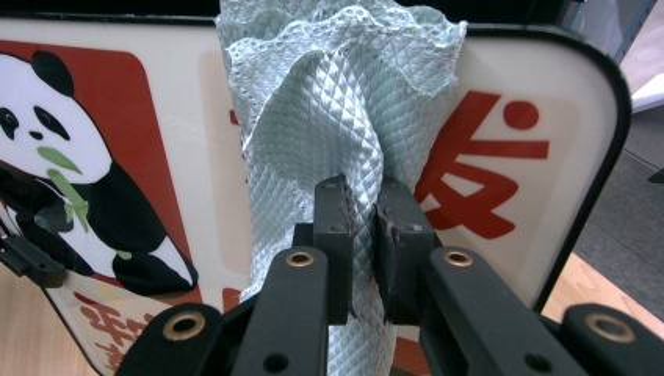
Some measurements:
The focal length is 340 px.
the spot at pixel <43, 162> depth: 6.7 inches
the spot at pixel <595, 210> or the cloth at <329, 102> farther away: The spot at pixel <595, 210>
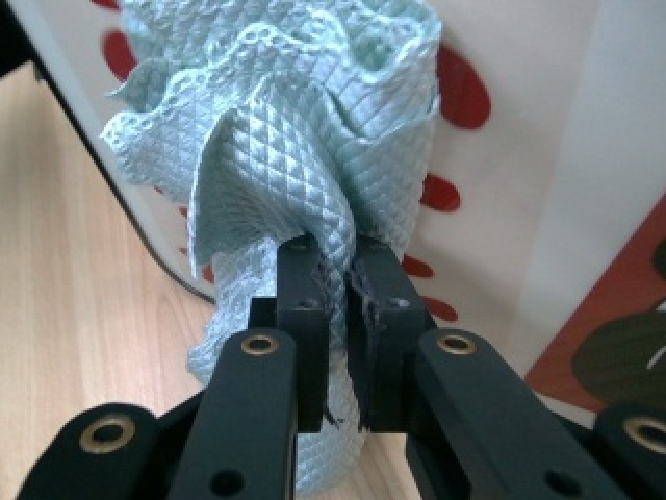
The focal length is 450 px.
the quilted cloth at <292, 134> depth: 3.3 inches
